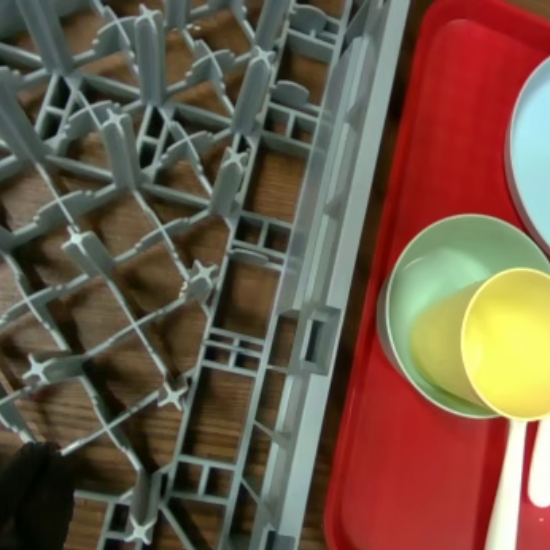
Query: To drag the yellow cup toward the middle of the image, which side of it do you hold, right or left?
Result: left
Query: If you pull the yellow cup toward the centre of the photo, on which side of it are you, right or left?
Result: left
